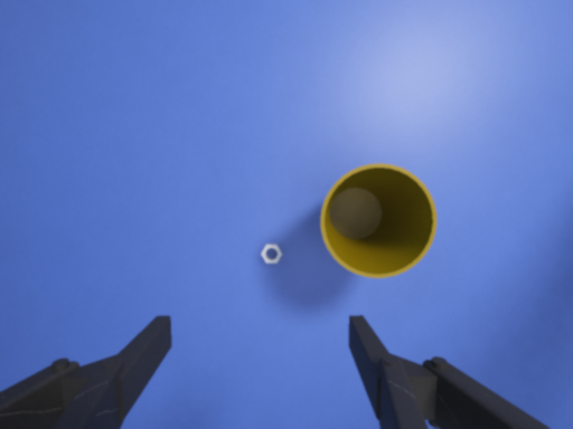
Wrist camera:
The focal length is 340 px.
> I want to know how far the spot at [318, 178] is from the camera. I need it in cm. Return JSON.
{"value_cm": 36.0}
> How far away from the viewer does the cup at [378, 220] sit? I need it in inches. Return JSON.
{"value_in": 14.0}
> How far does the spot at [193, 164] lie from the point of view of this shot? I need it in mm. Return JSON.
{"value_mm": 365}
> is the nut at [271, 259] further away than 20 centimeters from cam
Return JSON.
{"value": true}
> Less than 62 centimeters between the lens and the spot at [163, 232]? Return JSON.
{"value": true}
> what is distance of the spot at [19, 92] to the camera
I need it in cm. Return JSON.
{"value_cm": 36.8}
